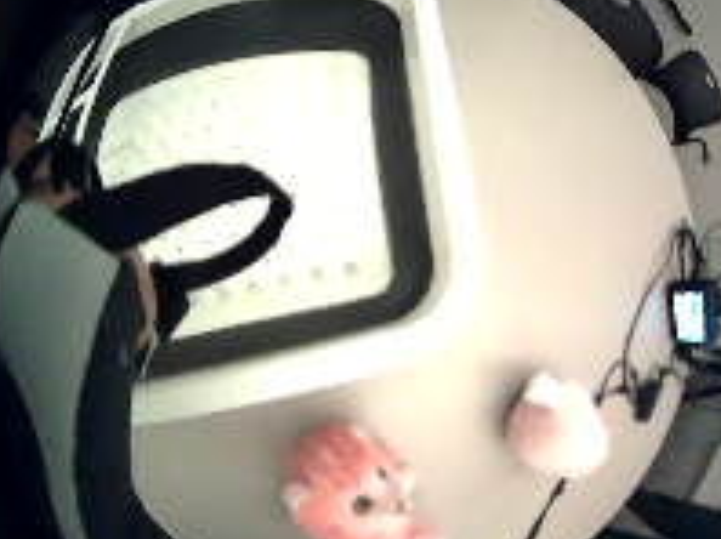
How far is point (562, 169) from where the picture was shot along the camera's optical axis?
0.316m

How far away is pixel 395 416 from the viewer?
283 millimetres

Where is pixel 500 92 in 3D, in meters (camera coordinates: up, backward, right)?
(0.237, -0.316, 0.168)

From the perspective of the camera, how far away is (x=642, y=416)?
307 mm

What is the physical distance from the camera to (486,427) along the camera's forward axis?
0.941 feet

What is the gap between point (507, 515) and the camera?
0.281 metres

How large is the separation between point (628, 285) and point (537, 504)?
369 millimetres

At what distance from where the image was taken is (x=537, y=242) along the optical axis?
12.06 inches

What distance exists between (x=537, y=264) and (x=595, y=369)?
0.601ft

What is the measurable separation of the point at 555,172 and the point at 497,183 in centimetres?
9.8

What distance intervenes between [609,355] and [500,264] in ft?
0.767

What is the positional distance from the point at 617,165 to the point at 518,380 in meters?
0.374

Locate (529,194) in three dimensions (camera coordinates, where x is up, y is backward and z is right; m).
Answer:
(0.092, -0.308, 0.198)

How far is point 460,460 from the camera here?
0.284 m

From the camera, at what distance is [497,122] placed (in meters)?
0.312

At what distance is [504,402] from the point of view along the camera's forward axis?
288mm

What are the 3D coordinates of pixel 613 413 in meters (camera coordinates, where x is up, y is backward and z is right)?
(-0.246, -0.319, 0.386)

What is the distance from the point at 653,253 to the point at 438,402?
44.9cm
